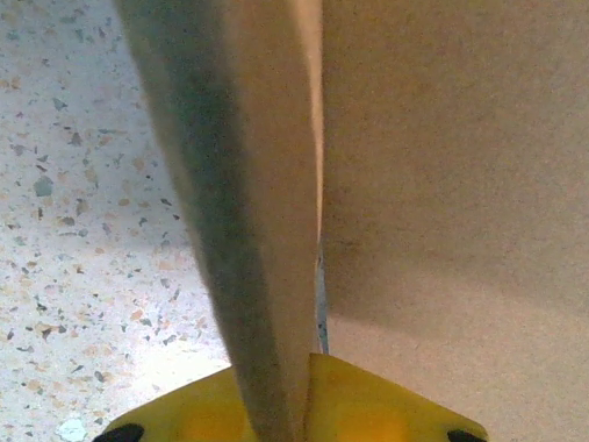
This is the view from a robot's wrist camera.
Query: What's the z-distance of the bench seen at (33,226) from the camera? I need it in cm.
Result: 10.9
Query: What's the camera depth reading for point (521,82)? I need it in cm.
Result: 10.2
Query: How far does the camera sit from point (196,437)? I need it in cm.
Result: 7.0
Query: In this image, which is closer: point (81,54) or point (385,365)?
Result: point (81,54)
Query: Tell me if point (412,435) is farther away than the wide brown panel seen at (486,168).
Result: Nope
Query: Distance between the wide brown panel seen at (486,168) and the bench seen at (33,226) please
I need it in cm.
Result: 11.1
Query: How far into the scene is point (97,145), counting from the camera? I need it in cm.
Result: 10.6
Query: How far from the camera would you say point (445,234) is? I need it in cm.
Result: 11.5
